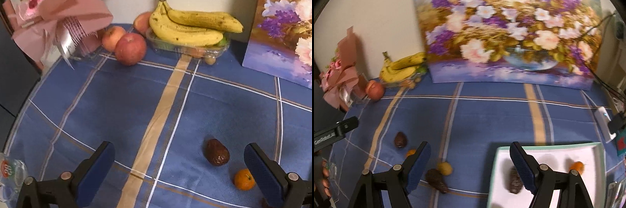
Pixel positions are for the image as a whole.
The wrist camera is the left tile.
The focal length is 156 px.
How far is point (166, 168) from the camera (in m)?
0.227
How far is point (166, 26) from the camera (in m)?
0.319
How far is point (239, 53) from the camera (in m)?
0.370
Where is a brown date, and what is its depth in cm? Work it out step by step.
Location: (217, 152)
Endpoints: (207, 161), (223, 145)
Span in the image = √((223 - 207)² + (161 - 145)²) = 23 px
Real span ≈ 3.4 cm
Depth = focal length · real span / span in the image = 156 · 3.4 / 23 = 23.1 cm
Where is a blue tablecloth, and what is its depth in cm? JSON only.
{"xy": [115, 101], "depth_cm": 29.8}
